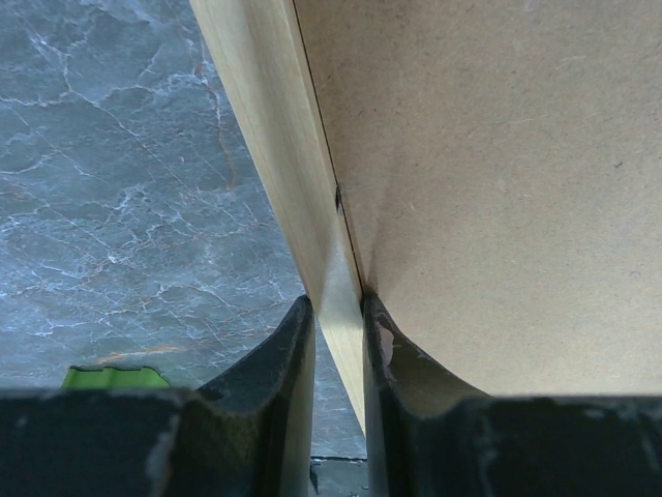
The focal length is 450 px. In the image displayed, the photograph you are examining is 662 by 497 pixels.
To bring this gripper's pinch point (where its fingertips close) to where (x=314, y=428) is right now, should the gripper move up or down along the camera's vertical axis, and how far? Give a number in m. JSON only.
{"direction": "down", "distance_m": 0.092}

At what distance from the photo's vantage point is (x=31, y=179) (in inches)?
5.03

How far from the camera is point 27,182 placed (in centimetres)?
12.9

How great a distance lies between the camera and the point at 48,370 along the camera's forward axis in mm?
236

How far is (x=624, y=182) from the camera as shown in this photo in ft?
0.364

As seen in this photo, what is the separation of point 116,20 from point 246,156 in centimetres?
4.0

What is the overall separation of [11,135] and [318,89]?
8.1cm

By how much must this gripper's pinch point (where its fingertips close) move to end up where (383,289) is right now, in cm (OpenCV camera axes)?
(1.5, -0.5, 0.6)

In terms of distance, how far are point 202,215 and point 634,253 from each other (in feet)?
0.426

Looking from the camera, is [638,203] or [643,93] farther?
[638,203]

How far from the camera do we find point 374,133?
0.106 meters

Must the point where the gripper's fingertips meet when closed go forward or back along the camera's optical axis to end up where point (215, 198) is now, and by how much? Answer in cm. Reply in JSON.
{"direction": "back", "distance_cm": 2.2}

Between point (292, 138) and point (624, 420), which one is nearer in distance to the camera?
point (624, 420)

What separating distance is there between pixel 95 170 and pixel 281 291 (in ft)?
0.232

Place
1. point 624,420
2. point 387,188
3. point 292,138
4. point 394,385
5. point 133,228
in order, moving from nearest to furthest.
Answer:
point 624,420, point 394,385, point 292,138, point 387,188, point 133,228

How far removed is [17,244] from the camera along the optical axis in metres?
0.152

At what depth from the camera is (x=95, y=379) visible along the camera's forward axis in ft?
0.766

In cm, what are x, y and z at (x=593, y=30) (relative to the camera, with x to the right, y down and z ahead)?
(5.0, -4.2, 8.4)

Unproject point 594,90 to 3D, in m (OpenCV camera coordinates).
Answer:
(0.056, -0.034, 0.093)

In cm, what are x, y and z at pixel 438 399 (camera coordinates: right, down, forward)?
(1.7, 2.3, 6.9)

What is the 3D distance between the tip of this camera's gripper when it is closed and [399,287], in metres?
0.022

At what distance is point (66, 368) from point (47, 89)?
17.6 centimetres

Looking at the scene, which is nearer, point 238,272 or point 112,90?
point 112,90

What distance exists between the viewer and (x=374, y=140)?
107mm

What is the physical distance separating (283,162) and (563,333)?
0.129 meters

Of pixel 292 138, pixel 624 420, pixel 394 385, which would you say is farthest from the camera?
pixel 292 138

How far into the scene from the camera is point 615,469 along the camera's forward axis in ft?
0.096
